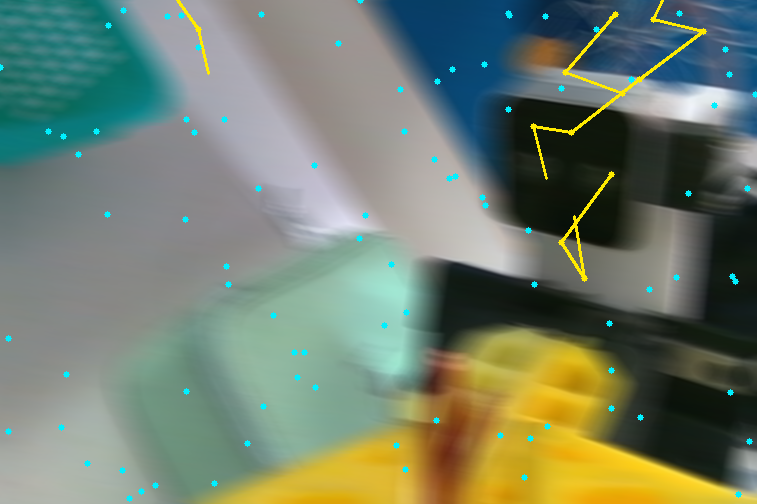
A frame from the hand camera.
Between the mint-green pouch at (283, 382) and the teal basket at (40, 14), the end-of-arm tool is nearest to the mint-green pouch.
